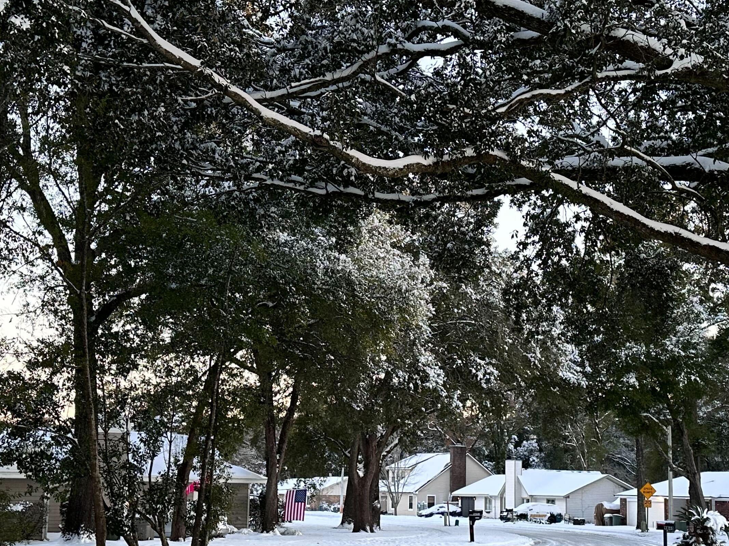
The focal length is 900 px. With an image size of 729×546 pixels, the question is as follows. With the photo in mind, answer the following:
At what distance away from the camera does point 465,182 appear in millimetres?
13512

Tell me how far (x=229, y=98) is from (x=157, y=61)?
42.1 inches

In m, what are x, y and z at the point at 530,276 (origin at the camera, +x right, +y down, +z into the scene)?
(2.96, 0.08, 16.06)

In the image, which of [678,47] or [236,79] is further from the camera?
[236,79]

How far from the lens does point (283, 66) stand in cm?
1251

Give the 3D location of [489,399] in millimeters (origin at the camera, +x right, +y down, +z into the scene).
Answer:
(5085, 5176, 36144)

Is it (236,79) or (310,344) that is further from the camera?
(310,344)

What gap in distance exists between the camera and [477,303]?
3249cm

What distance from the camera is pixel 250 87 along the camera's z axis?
473 inches

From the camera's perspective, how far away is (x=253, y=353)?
2425 cm

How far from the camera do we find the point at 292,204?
54.1 ft

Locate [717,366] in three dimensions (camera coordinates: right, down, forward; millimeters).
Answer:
(14565, 3870, 36493)

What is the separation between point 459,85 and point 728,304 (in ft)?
45.1

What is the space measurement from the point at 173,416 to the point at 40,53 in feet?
46.4

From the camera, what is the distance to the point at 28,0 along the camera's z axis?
9.03 meters

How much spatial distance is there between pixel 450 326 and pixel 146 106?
2285cm

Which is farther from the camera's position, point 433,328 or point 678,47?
point 433,328

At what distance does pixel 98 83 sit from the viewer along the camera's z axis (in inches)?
439

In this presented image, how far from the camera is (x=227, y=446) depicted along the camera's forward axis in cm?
2376

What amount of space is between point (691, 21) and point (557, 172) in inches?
93.0

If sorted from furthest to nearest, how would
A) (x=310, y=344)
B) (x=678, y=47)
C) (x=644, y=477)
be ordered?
(x=644, y=477) → (x=310, y=344) → (x=678, y=47)

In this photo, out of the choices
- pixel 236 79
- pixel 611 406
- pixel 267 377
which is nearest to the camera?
pixel 236 79

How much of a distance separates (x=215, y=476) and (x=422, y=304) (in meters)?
11.0
